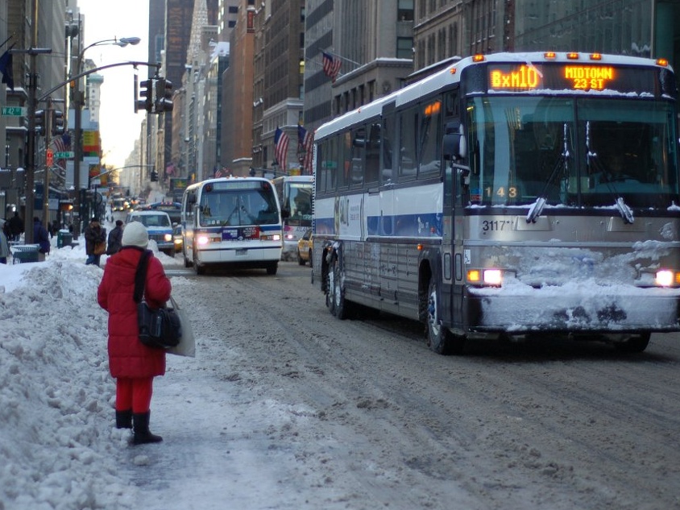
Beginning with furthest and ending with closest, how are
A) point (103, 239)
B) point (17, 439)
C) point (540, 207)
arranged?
point (103, 239) → point (540, 207) → point (17, 439)

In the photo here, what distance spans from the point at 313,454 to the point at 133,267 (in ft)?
5.89

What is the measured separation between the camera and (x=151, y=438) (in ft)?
29.8

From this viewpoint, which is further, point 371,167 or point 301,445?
point 371,167

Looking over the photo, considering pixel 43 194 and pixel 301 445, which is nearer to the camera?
pixel 301 445

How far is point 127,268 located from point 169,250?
52855mm

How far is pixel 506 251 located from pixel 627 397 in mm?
2956

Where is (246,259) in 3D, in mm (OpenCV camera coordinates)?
(-2732, 142, 37550)

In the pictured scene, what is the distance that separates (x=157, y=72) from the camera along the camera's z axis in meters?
38.4

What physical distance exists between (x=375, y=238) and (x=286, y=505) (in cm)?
1152

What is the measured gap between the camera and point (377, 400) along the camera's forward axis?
442 inches

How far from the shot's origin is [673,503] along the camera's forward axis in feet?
23.1

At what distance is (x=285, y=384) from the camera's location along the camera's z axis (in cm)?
1249

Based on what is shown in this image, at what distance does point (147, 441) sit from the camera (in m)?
9.08

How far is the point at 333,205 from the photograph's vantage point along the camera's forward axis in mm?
21755

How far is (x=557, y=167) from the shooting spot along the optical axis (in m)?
13.9

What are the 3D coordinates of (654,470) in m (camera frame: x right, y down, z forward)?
(1.97, 1.35, 7.98)

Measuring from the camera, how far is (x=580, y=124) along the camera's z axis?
45.9 feet

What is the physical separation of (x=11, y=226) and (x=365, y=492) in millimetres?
56851

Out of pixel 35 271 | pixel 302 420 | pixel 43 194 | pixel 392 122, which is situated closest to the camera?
pixel 302 420

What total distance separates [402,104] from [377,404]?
6962 millimetres

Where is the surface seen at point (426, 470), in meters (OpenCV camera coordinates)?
(0.55, 1.37, 8.12)

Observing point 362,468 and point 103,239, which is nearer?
point 362,468
